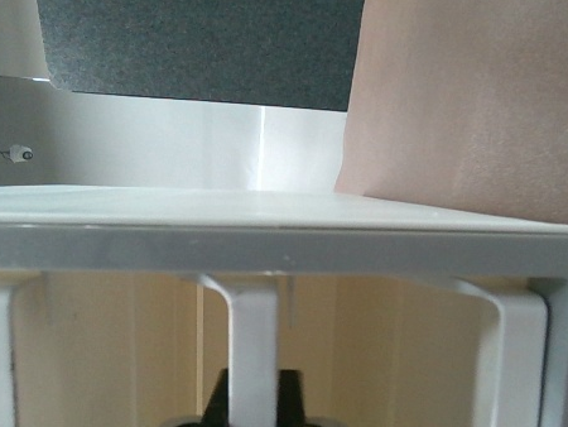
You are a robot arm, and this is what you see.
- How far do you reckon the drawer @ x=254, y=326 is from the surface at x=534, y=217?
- 11 centimetres
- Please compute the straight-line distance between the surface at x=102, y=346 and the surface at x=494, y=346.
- 14 centimetres
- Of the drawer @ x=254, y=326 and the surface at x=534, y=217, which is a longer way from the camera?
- The surface at x=534, y=217
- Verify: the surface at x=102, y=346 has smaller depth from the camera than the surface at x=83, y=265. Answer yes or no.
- No
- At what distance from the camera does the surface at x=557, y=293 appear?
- 12 centimetres
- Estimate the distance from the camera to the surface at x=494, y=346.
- 13 centimetres
